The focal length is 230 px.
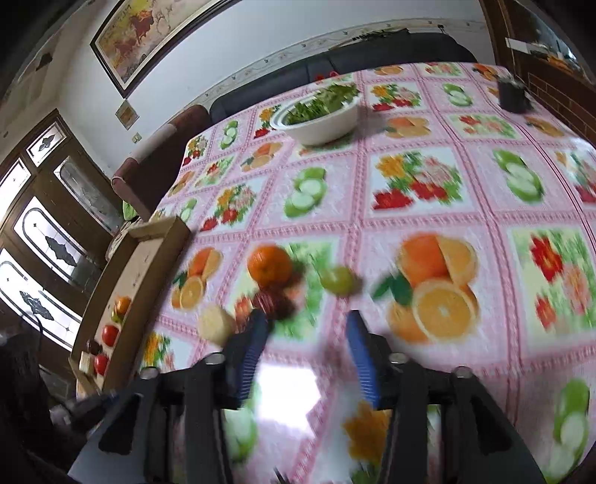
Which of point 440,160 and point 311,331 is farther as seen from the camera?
point 440,160

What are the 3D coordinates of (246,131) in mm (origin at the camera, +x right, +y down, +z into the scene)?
(-127, -279, 447)

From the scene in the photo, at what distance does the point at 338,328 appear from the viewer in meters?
0.15

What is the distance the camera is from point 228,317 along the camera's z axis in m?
0.17

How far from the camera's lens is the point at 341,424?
0.362 ft

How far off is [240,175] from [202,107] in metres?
1.79

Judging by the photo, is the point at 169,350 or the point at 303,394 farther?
the point at 169,350

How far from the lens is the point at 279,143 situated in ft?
1.25

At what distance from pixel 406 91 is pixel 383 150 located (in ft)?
0.69

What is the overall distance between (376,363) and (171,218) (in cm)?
33.9

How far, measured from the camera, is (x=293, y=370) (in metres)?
0.15

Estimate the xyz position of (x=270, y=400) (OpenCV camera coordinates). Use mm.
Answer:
(-23, 101, 137)

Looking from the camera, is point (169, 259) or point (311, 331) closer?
point (311, 331)

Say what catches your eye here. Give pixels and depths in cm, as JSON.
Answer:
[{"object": "orange", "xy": [269, 265], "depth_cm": 17.7}, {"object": "dates", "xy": [273, 299], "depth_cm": 17.0}, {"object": "green grape", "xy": [338, 279], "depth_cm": 16.0}]

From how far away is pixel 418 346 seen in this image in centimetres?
12.2

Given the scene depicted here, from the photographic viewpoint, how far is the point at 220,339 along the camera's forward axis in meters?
0.16

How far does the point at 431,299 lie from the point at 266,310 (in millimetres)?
120

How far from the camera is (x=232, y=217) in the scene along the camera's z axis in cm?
29.4
